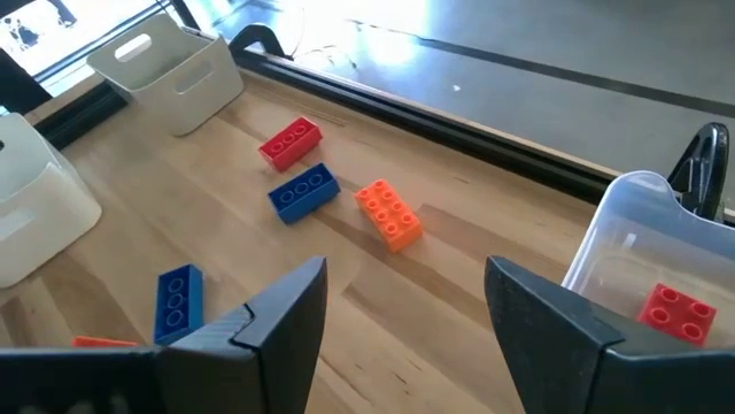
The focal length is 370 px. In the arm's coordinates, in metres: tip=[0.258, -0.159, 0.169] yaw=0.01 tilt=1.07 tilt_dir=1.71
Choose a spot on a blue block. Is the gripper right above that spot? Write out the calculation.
Blue block: pixel (310, 190)
Going straight down, the gripper lands at: (455, 407)
Offset right in the picture ≈ -0.114 m
Offset up in the picture ≈ 0.193 m
Picture right, in the arm's axes = (cos(yaw), sin(yaw)) = (cos(0.01), sin(0.01)) = (1.000, 0.010)
Picture up, in the arm's axes = (-sin(yaw), cos(yaw)) = (-0.010, 1.000)
Move = offset right * picture right + offset up * picture up = -0.114 * (1.000, 0.010) + 0.193 * (-0.010, 1.000) = (-0.116, 0.192) m
New position = tip + move = (0.258, -0.159) + (-0.116, 0.192) = (0.142, 0.033) m
Distance to move = sqrt((-0.116)^2 + 0.192^2) = 0.224 m
Lined up (within 0.02 m)? 0.224 >= 0.02, so no
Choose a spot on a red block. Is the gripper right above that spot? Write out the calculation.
Red block: pixel (674, 314)
Going straight down, the gripper lands at: (455, 407)
Offset right in the picture ≈ 0.140 m
Offset up in the picture ≈ 0.040 m
Picture right, in the arm's axes = (cos(yaw), sin(yaw)) = (cos(0.01), sin(0.01)) = (1.000, 0.010)
Picture up, in the arm's axes = (-sin(yaw), cos(yaw)) = (-0.010, 1.000)
Move = offset right * picture right + offset up * picture up = 0.140 * (1.000, 0.010) + 0.040 * (-0.010, 1.000) = (0.140, 0.041) m
New position = tip + move = (0.258, -0.159) + (0.140, 0.041) = (0.398, -0.118) m
Distance to move = sqrt(0.140^2 + 0.041^2) = 0.146 m
Lined up (within 0.02 m)? 0.146 >= 0.02, so no
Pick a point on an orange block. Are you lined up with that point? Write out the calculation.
Orange block: pixel (396, 222)
Going straight down, the gripper lands at: (455, 407)
Offset right in the picture ≈ -0.030 m
Offset up in the picture ≈ 0.138 m
Picture right, in the arm's axes = (cos(yaw), sin(yaw)) = (cos(0.01), sin(0.01)) = (1.000, 0.010)
Picture up, in the arm's axes = (-sin(yaw), cos(yaw)) = (-0.010, 1.000)
Move = offset right * picture right + offset up * picture up = -0.030 * (1.000, 0.010) + 0.138 * (-0.010, 1.000) = (-0.031, 0.138) m
New position = tip + move = (0.258, -0.159) + (-0.031, 0.138) = (0.227, -0.021) m
Distance to move = sqrt((-0.031)^2 + 0.138^2) = 0.141 m
Lined up (within 0.02 m)? 0.141 >= 0.02, so no
